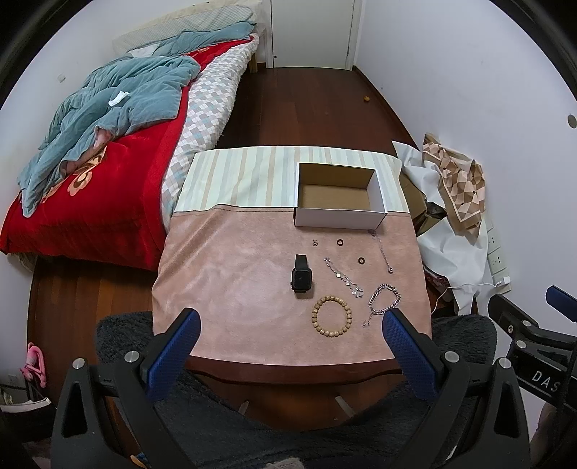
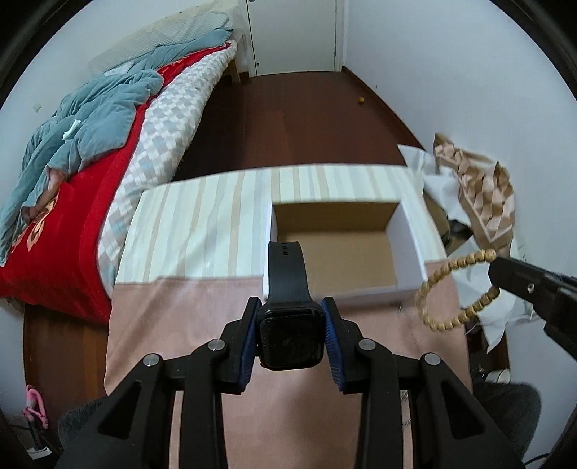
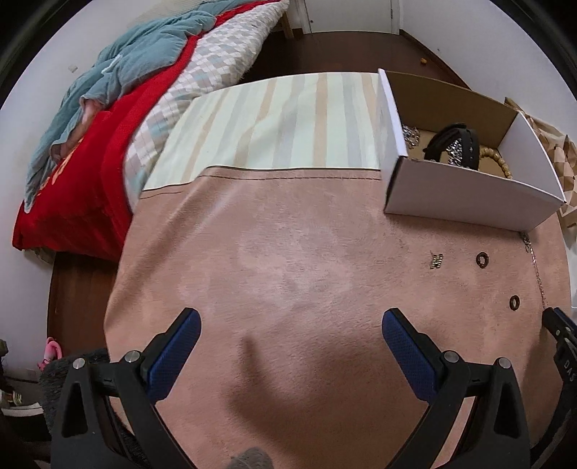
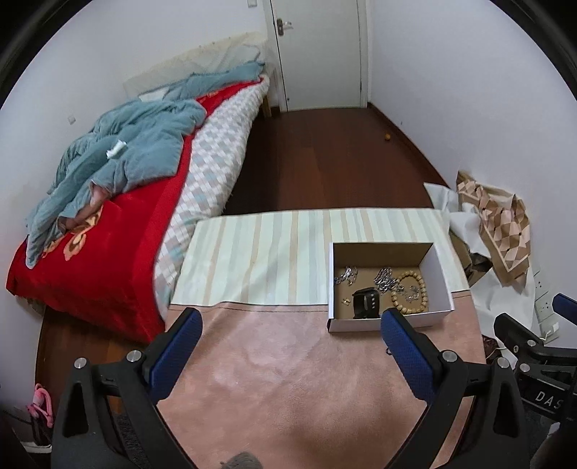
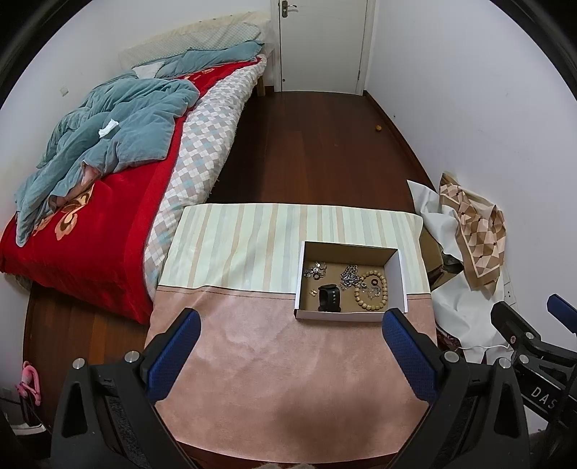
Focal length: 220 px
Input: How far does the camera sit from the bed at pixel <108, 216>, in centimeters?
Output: 42.8
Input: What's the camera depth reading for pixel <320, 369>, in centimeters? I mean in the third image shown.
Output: 14.1
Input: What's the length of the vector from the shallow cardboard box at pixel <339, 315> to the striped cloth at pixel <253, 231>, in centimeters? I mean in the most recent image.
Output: 25.4
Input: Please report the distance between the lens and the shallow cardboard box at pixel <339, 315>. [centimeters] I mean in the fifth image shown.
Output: 32.6
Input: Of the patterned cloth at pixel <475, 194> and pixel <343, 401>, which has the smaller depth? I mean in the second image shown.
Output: pixel <343, 401>
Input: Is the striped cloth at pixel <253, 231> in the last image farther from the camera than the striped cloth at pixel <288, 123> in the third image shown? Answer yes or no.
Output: yes
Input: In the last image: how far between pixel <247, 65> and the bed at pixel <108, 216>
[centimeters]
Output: 139.7
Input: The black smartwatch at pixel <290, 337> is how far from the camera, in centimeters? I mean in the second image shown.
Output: 10.1
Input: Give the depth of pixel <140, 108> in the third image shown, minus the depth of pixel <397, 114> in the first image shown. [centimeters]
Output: -103.0
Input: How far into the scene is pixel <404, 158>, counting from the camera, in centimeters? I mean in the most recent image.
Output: 134.5
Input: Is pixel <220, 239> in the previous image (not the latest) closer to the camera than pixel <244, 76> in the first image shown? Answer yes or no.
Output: yes
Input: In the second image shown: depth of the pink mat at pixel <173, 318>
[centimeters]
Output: 27.5
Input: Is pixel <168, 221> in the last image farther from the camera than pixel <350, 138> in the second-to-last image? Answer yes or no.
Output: no
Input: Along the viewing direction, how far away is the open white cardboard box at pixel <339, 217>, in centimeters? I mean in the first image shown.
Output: 42.6
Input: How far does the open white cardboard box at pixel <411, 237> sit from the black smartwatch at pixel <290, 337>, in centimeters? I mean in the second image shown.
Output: 21.4
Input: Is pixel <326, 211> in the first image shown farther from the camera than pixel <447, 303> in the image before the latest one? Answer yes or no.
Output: yes
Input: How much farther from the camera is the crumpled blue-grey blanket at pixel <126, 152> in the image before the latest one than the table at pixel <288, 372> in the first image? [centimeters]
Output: 20.6
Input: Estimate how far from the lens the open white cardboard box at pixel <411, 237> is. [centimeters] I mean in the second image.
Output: 24.4
